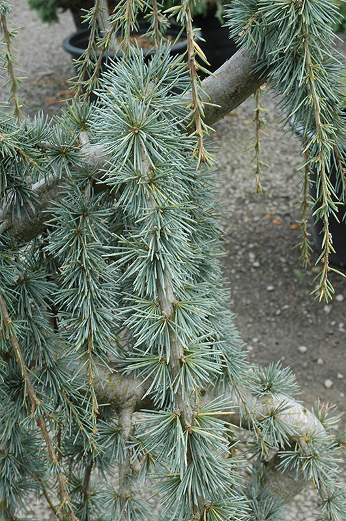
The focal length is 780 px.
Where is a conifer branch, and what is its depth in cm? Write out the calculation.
Location: (321, 172)
Edges: (303, 22), (327, 299)
Size in pixels = √((327 - 303)² + (299 - 22)²) = 278 px
True size ≈ 26.0 cm
Depth = focal length × true size / size in pixels = 780 × 26.0 / 278 = 72.9 cm
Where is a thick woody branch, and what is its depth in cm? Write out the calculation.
Location: (230, 86)
Edges: (204, 122), (252, 58)
Size in pixels = √((252 - 204)² + (122 - 58)²) = 80 px
True size ≈ 8.9 cm
Depth = focal length × true size / size in pixels = 780 × 8.9 / 80 = 86.8 cm
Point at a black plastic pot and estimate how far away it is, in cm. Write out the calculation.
Location: (83, 40)
Edges: (64, 49), (186, 40)
Size in pixels = √((186 - 64)² + (49 - 40)²) = 122 px
True size ≈ 47.3 cm
Depth = focal length × true size / size in pixels = 780 × 47.3 / 122 = 302.4 cm
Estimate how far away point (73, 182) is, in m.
0.84
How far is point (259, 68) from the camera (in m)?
0.84
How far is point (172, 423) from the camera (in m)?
0.75
